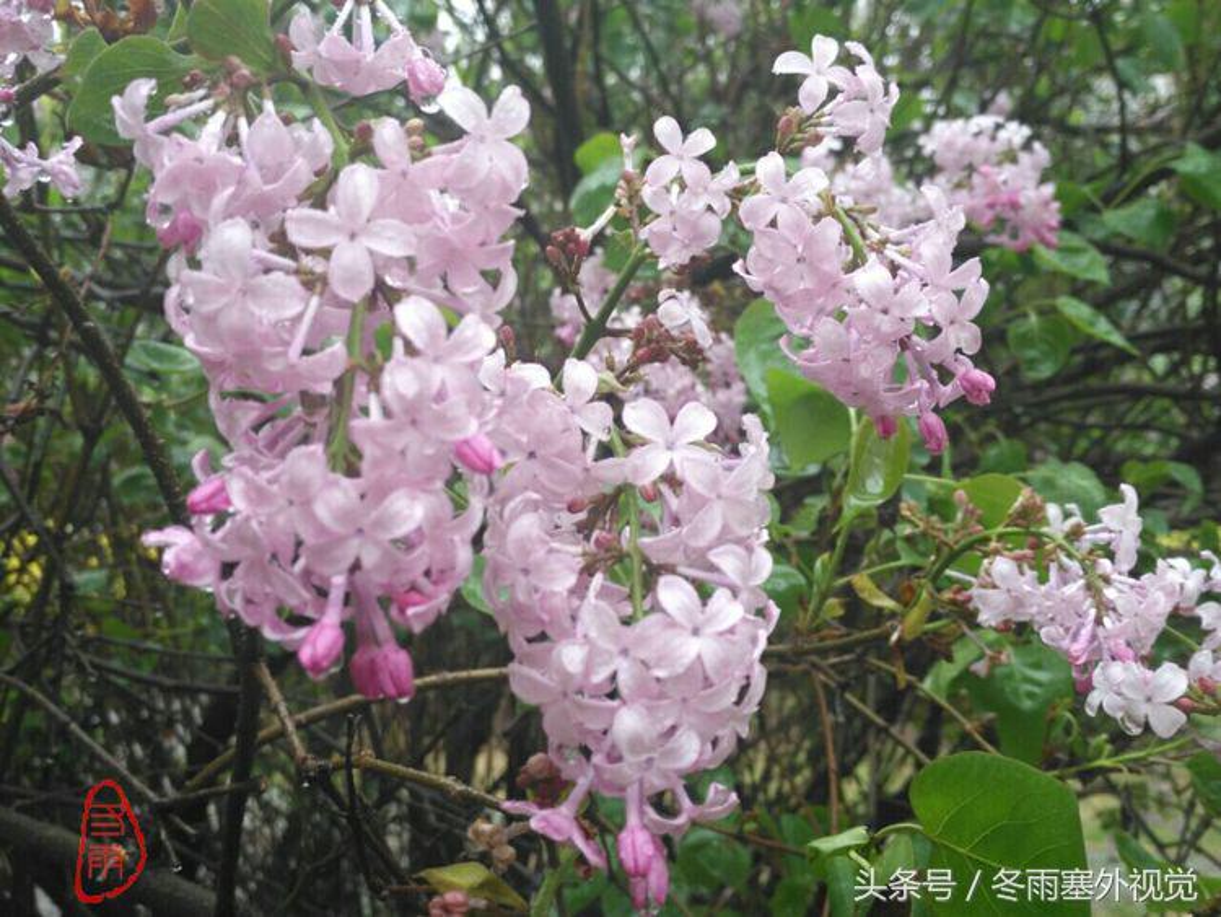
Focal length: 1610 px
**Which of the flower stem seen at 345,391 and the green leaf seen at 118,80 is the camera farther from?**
the green leaf

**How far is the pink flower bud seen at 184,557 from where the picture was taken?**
23.9 cm

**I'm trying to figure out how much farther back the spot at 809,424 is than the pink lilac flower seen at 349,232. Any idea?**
16.1 cm

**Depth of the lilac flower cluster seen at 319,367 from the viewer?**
23.1 cm

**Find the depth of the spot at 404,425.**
22.5 cm

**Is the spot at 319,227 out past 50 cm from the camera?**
no

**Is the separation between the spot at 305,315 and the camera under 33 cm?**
yes

